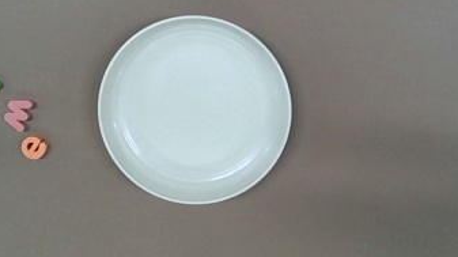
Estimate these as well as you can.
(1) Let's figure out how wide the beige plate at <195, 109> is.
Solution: approx. 20.0 cm
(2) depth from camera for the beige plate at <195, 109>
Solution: approx. 56.1 cm
